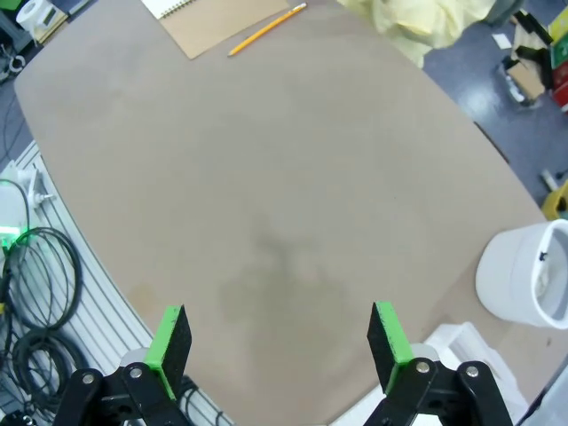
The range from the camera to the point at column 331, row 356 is 16.2 in.
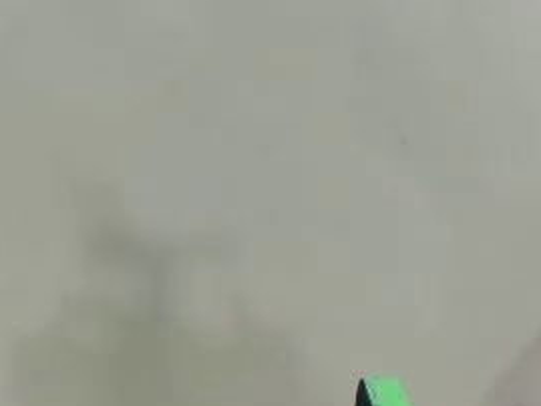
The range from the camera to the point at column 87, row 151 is 17.0 in.
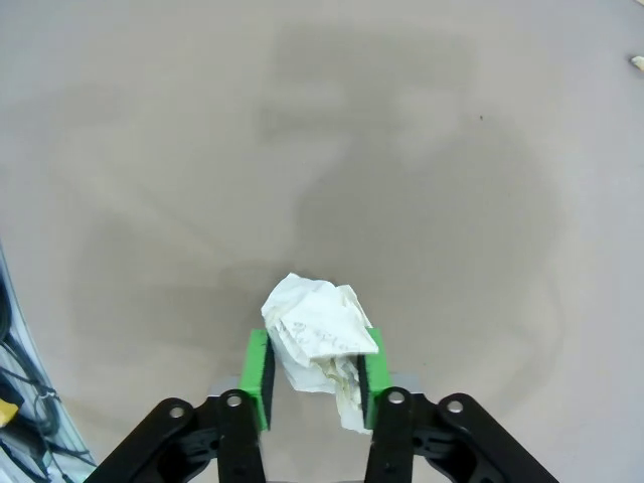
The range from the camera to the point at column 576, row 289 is 6.0 in.
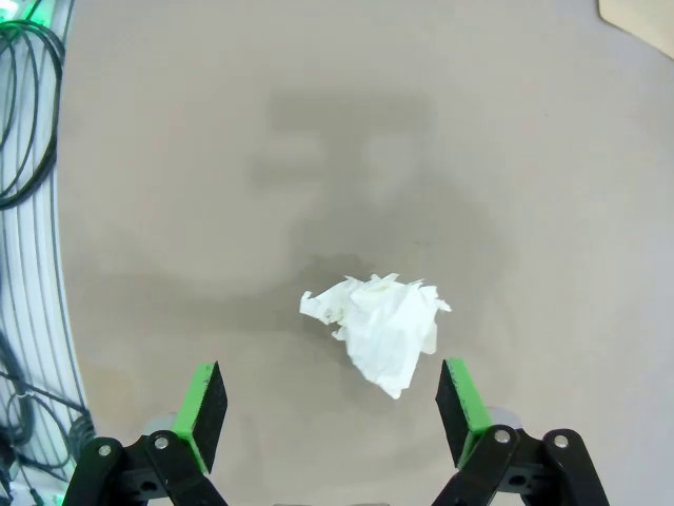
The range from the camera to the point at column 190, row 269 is 7.5 in.
